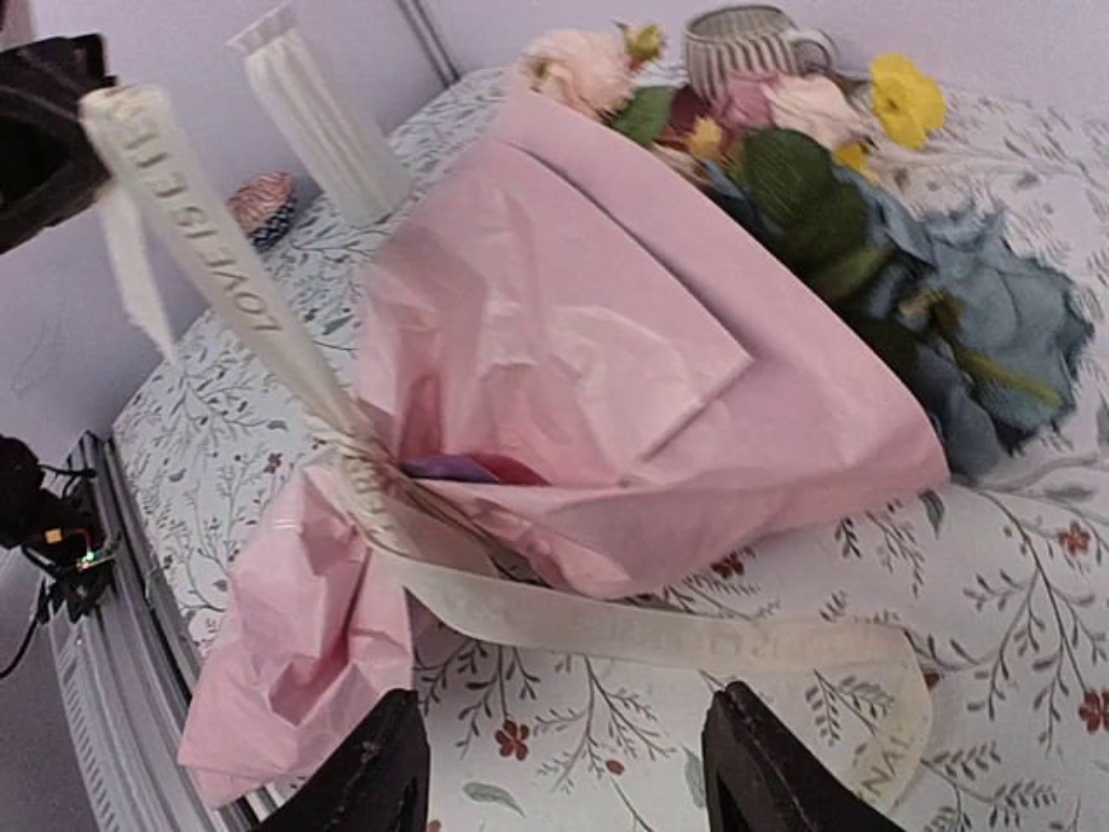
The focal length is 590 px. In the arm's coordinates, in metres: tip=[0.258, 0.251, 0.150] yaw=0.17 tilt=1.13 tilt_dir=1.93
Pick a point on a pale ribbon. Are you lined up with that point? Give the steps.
Pale ribbon: at (227, 260)
Where the gripper would land if lowered vertically: (701, 752)
Gap right in the picture ≈ -0.080 m
Gap up in the picture ≈ 0.109 m
Picture right, in the arm's axes = (cos(yaw), sin(yaw)) = (cos(0.17), sin(0.17)) = (0.986, 0.169)
Picture up, in the arm's axes = (-sin(yaw), cos(yaw)) = (-0.169, 0.986)
Move = gap right * picture right + gap up * picture up = -0.080 * (0.986, 0.169) + 0.109 * (-0.169, 0.986) = (-0.097, 0.094) m
Goal = tip + move = (0.258, 0.251) + (-0.097, 0.094) = (0.161, 0.345) m
Distance to move = sqrt((-0.097)^2 + 0.094^2) = 0.135 m
Lined up (within 0.02 m)? 0.135 >= 0.02, so no
